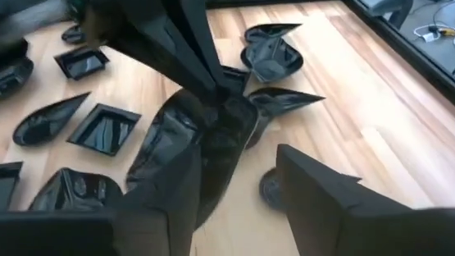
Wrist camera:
Do you know how wide the square plate seen at (84,60) is?
6.1 centimetres

